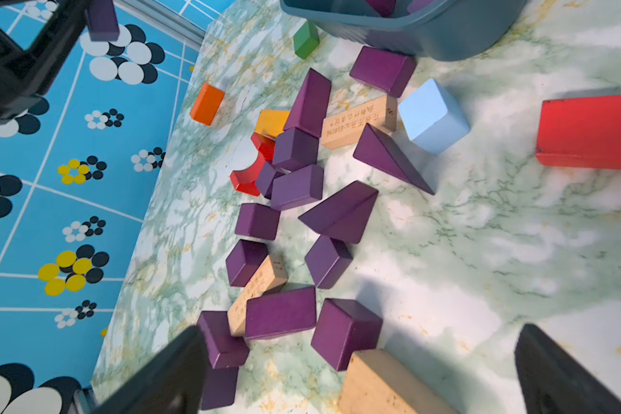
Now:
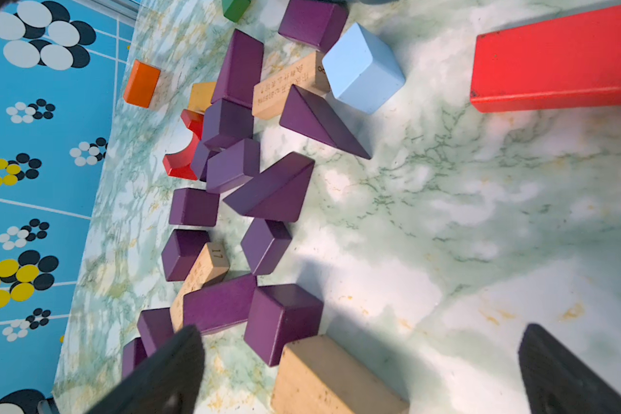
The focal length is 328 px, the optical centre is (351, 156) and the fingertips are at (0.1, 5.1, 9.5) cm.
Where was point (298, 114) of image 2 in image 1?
[372, 149]
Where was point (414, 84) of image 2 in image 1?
[478, 133]
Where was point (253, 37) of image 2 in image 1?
[322, 75]
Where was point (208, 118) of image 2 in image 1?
[280, 143]
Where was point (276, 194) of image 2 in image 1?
[345, 217]
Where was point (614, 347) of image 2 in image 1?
out of view
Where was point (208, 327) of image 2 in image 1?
[267, 332]
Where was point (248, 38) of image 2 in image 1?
[319, 76]
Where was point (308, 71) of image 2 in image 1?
[378, 112]
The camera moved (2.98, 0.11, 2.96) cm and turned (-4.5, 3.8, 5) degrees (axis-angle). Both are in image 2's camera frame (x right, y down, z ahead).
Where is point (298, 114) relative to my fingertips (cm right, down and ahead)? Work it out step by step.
Match in image 1: (372, 149)
Lens distortion: small
Corrected for the turn = (372, 149) rotated by (4.5, -3.8, -5) degrees = (348, 122)
Shift in x = 348 - 298 = 50 px
Pixels from centre = 348 - 351 = -3 px
Depth = (focal length * move right - pixels from centre * move ahead) / shift = (328 * 2.98 - (-3) * 2.96) / 50 = (977.44 - (-8.88)) / 50 = 986.32 / 50 = 19.7 cm
Right of the camera = (x - centre x) * depth / focal length = (298 - 351) * 19.7 / 328 = -3.2 cm
Down from the camera = (y - centre y) * depth / focal length = (114 - 156) * 19.7 / 328 = -2.5 cm
Offset = (right, down, depth) - fingertips = (-3.2, -2.5, 19.7) - (0.1, 5.1, 9.5) = (-3.3, -7.6, 10.2) cm
Between the fingers? no
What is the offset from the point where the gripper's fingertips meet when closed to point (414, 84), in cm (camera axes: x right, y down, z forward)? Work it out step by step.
Match in image 1: (478, 133)
Lens distortion: small
Corrected for the turn = (478, 133) rotated by (4.5, -3.8, -5) degrees = (451, 98)
Shift in x = 451 - 414 = 37 px
Pixels from centre = 451 - 351 = 100 px
Depth = (focal length * move right - pixels from centre * move ahead) / shift = (328 * 2.98 - 100 * 2.96) / 37 = (977.44 - 296) / 37 = 681.44 / 37 = 18.4 cm
Right of the camera ~ 3.5 cm
Down from the camera ~ -3.8 cm
Offset = (right, down, depth) - fingertips = (3.5, -3.8, 18.4) - (0.1, 5.1, 9.5) = (3.4, -8.9, 8.9) cm
Between the fingers? no
